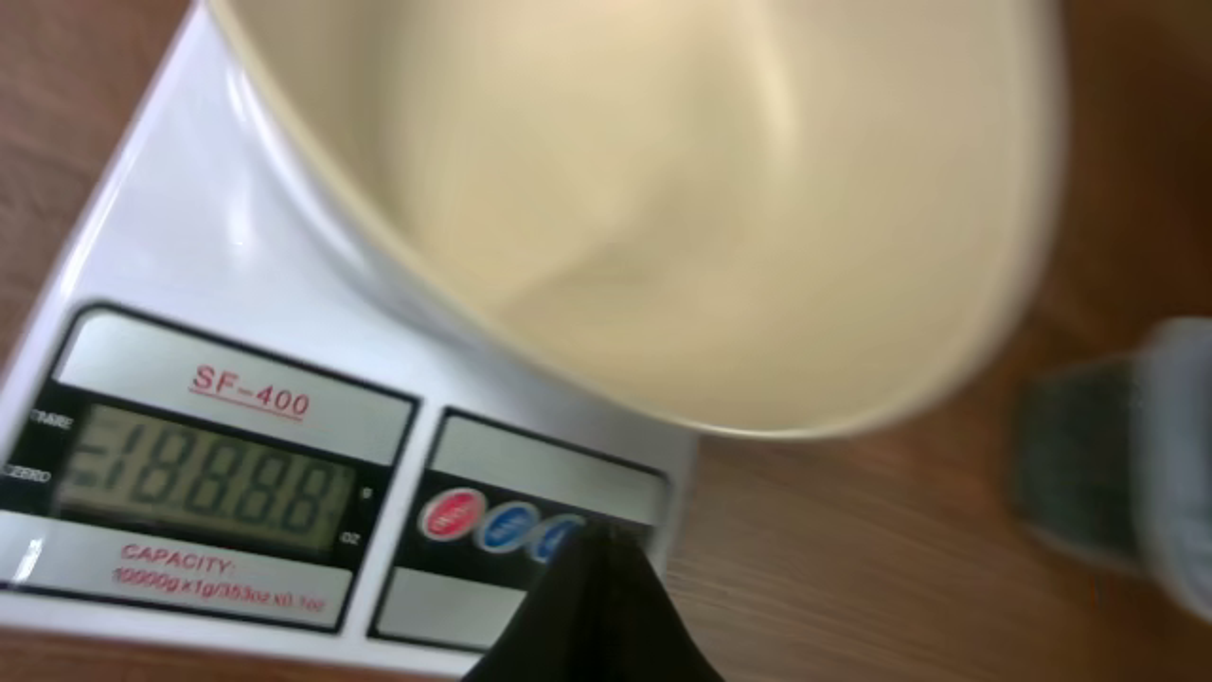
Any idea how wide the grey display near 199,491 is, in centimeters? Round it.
Around 2 cm.
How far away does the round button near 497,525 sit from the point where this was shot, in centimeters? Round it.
Around 15 cm.
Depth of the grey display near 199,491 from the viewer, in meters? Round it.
Around 0.12 m.
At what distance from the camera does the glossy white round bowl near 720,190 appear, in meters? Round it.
Around 0.17 m.
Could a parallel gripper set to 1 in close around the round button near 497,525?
Yes.
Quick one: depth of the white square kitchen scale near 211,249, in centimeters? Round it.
Around 13 cm.
